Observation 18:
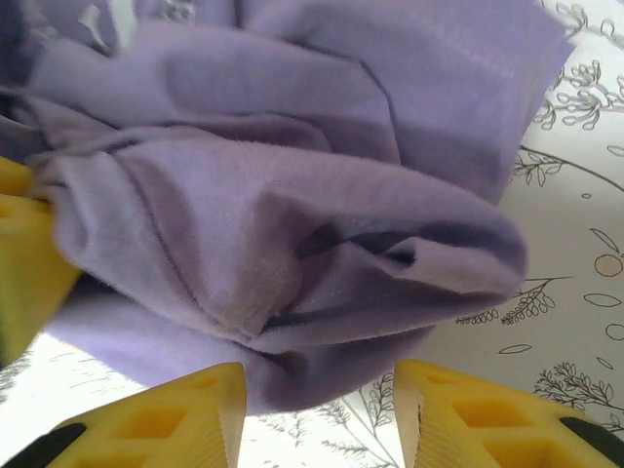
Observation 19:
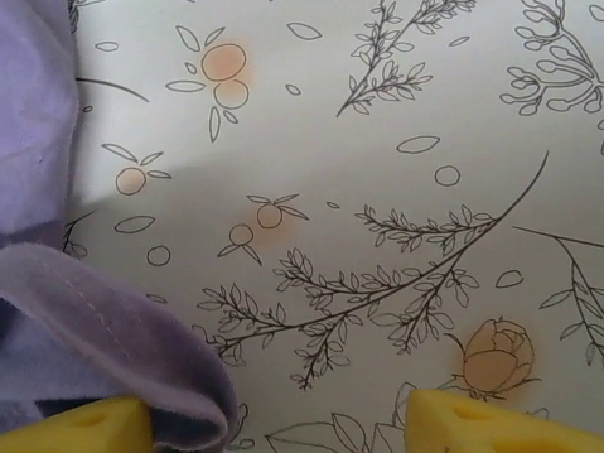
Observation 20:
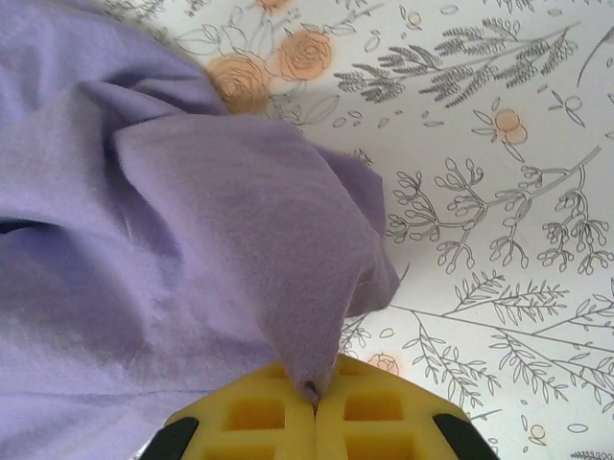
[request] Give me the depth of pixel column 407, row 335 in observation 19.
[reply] About 12.5 centimetres
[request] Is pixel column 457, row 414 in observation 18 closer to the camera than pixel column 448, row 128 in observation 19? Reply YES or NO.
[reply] YES
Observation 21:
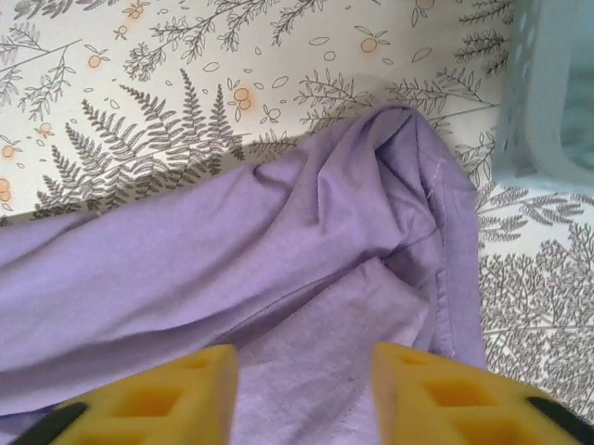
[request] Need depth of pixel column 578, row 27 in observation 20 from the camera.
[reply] About 17.0 centimetres
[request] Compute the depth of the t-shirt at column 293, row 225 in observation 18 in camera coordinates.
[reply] About 10.4 centimetres
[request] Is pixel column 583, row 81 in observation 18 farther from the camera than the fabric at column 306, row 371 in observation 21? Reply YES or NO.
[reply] NO
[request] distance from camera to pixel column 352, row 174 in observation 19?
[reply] About 13.2 centimetres
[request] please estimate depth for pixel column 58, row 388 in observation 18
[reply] About 17.1 centimetres
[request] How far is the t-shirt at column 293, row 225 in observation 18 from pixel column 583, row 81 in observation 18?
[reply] About 12.6 centimetres
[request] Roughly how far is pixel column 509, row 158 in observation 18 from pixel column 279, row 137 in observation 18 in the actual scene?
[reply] About 8.0 centimetres
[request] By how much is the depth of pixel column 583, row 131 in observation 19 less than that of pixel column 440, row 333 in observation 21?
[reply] 6.3 centimetres
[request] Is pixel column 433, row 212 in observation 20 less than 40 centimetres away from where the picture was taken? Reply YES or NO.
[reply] YES
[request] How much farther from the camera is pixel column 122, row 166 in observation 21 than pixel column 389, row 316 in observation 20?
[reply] 5.3 centimetres
